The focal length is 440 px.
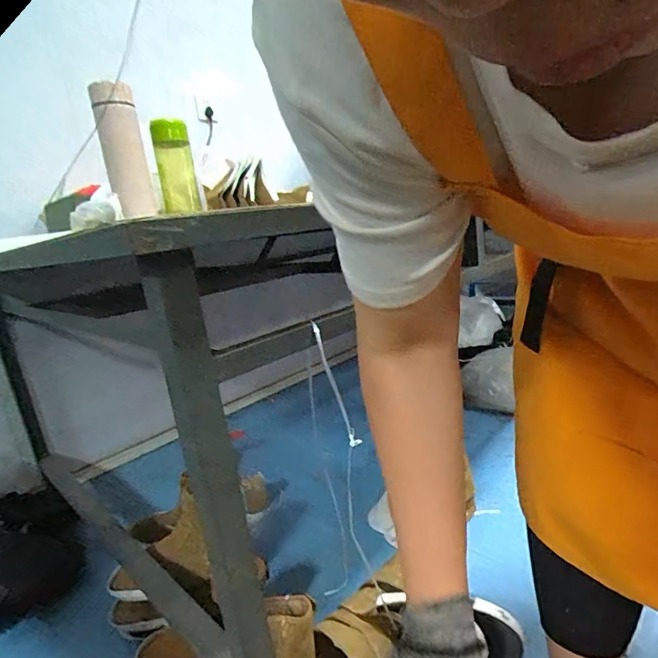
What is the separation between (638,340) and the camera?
38.7 cm

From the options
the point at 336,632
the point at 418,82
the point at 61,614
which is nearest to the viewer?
the point at 418,82

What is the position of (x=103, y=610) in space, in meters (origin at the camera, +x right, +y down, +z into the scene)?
(-0.531, 0.664, 1.030)

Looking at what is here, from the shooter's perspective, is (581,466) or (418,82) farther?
(581,466)

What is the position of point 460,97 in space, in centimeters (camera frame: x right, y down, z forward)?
(6.0, -10.5, 19.8)

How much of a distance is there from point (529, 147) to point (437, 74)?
55mm

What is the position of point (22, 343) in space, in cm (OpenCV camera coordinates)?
(-100.6, 4.8, 143.1)

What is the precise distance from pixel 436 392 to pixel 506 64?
0.252m

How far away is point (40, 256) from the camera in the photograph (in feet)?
2.089

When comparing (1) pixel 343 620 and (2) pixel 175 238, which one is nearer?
(2) pixel 175 238

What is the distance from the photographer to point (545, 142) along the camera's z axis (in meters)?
0.168

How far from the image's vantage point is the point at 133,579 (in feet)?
2.871

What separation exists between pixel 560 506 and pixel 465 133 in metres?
0.422

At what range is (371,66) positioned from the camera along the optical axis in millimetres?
196

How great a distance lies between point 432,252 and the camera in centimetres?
27.9

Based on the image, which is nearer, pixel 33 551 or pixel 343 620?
pixel 343 620

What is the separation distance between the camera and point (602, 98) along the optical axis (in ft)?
0.487

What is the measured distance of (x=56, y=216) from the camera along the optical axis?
1338mm

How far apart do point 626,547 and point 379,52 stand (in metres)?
0.478

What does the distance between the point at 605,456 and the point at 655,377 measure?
0.297 feet

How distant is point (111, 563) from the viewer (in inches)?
44.88

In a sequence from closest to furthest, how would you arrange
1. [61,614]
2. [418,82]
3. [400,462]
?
[418,82]
[400,462]
[61,614]

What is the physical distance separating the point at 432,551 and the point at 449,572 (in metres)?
0.017
